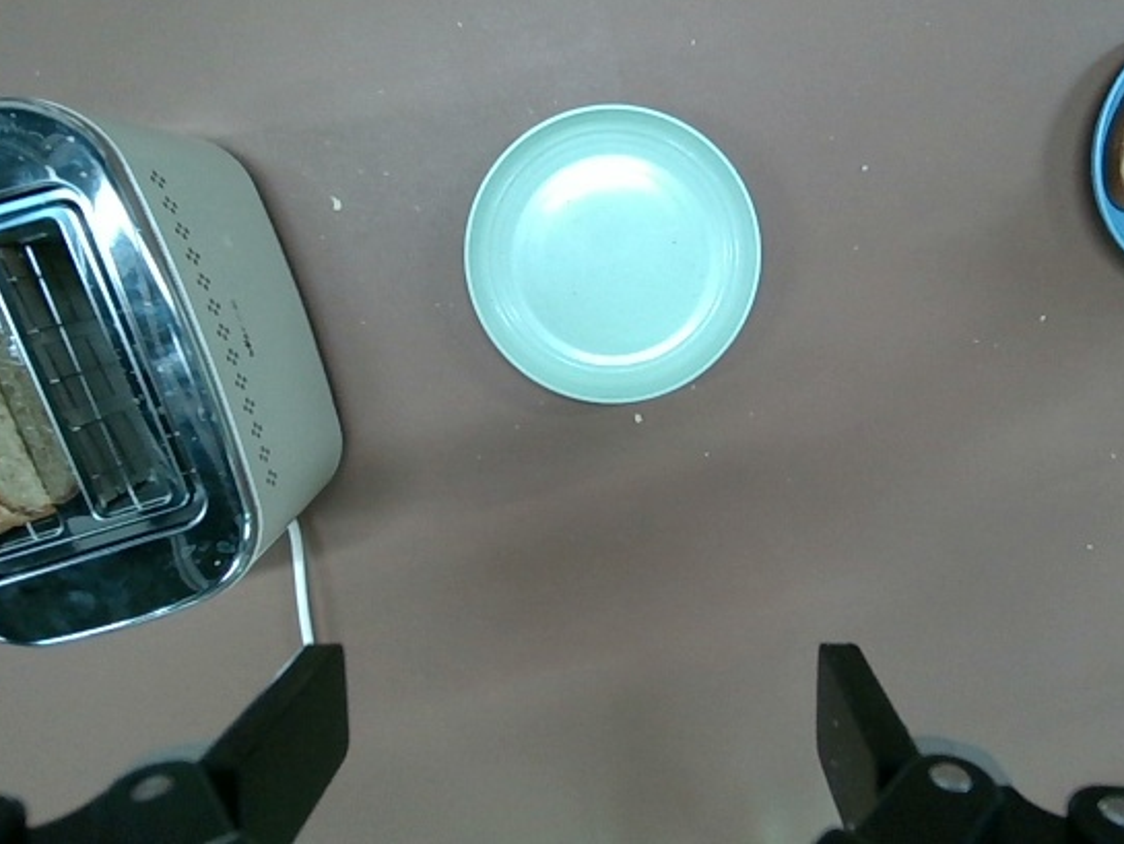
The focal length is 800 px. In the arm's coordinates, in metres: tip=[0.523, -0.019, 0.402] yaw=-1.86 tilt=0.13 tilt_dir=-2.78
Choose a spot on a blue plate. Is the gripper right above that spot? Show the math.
Blue plate: at (613, 244)
Spot straight below the gripper: (576, 341)
Error right in the image ≈ 0.026 m
Error up in the image ≈ 0.065 m
Image right, in the arm's axes = (cos(yaw), sin(yaw)) = (cos(-1.86), sin(-1.86)) = (-0.285, -0.958)
Image up, in the arm's axes = (-sin(yaw), cos(yaw)) = (0.958, -0.285)
Move = error right · image right + error up · image up = 0.026 · (-0.285, -0.958) + 0.065 · (0.958, -0.285) = (0.055, -0.043) m
Goal = tip + move = (0.523, -0.019) + (0.055, -0.043) = (0.578, -0.062) m
Length of the move = √(0.055² + (-0.043)²) = 0.070 m
Lined up (within 0.02 m)? 0.070 ≥ 0.02, so no
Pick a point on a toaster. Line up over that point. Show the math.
Toaster: at (137, 298)
Spot straight below the gripper: (576, 341)
Error right in the image ≈ -0.199 m
Error up in the image ≈ 0.055 m
Image right, in the arm's axes = (cos(yaw), sin(yaw)) = (cos(-1.86), sin(-1.86)) = (-0.285, -0.958)
Image up, in the arm's axes = (-sin(yaw), cos(yaw)) = (0.958, -0.285)
Move = error right · image right + error up · image up = -0.199 · (-0.285, -0.958) + 0.055 · (0.958, -0.285) = (0.109, 0.175) m
Goal = tip + move = (0.523, -0.019) + (0.109, 0.175) = (0.632, 0.156) m
Length of the move = √(0.109² + 0.175²) = 0.206 m
Lined up already (within 0.02 m)? 0.206 ≥ 0.02, so no
